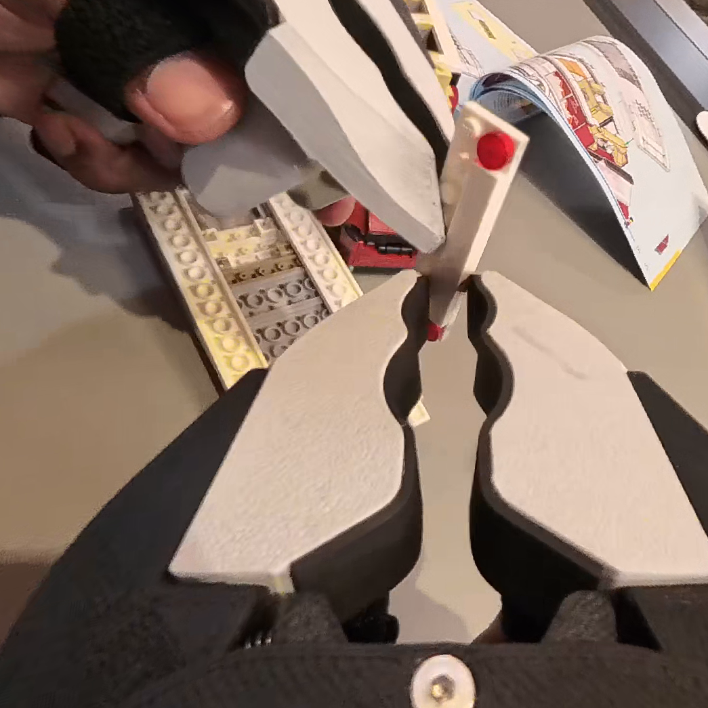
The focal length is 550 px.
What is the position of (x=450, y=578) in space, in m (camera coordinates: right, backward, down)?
(0.037, -0.196, 0.080)

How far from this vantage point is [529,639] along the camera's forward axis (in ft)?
0.620

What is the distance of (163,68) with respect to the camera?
122 mm

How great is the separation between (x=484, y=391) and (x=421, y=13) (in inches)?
9.58

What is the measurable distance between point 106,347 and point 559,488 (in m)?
0.182

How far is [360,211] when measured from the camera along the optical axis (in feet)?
0.743

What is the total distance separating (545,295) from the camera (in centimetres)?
27.2

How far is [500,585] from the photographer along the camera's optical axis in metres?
0.076

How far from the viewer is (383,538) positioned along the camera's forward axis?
0.072 meters

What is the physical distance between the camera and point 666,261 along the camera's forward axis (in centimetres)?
30.6

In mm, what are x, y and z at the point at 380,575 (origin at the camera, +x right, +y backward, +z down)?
(5, -76, 30)

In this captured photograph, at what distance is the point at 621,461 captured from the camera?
73mm

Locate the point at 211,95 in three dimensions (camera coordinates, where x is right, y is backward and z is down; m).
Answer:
(-0.029, -0.122, -0.056)

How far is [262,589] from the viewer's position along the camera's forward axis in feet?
0.222
